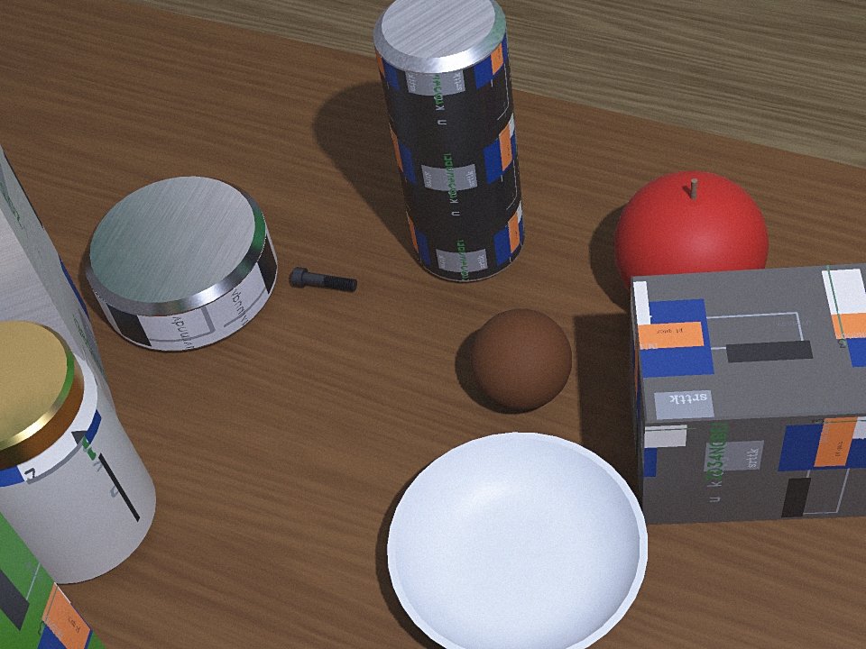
The Euclidean distance from the bowl at pixel (518, 545) to the bolt at pixel (321, 280) measures 6.5 inches.
The Euclidean distance from the point at (271, 515) to the can at pixel (453, 132) measures 6.8 inches.
The Euclidean distance from the point at (143, 274) to the point at (44, 310) measures 2.9 inches.
The Euclidean distance from the point at (498, 235) to the ball at pixel (520, 359) measures 3.1 inches.
